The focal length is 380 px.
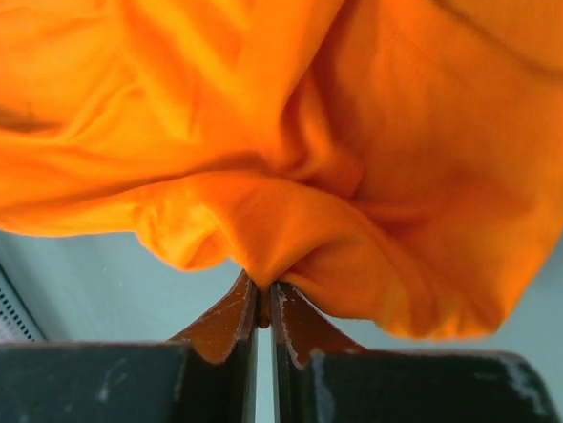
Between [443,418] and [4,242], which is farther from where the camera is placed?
[4,242]

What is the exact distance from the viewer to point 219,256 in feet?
0.627

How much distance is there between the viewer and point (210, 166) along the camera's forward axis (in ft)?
0.630

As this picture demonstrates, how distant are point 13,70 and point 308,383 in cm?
31.9

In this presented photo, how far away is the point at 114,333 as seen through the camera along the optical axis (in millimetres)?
414

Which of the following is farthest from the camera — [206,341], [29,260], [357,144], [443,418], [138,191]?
[29,260]

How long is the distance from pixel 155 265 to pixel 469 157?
0.795 ft

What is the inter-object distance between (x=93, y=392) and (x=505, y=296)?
15.1 centimetres

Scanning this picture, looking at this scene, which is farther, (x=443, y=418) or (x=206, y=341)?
(x=206, y=341)

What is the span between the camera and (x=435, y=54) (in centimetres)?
12.7

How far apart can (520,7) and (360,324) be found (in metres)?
0.160

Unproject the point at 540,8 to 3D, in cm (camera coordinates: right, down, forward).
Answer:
(7.4, -5.8, 10.9)

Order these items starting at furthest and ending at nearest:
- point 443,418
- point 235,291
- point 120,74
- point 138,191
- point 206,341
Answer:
point 138,191, point 120,74, point 235,291, point 206,341, point 443,418

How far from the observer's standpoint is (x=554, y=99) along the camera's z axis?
0.378ft

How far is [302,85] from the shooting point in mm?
150

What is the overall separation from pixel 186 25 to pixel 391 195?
114mm

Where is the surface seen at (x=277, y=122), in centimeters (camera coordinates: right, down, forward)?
(-0.2, -3.7, 15.5)

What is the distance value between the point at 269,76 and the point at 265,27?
18 millimetres

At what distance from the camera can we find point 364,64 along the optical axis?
14.1 cm

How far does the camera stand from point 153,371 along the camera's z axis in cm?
3.2

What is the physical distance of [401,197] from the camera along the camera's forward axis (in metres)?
0.155

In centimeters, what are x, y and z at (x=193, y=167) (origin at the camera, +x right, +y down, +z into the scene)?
(-4.7, -2.3, 19.9)

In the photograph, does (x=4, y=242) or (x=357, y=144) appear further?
(x=4, y=242)
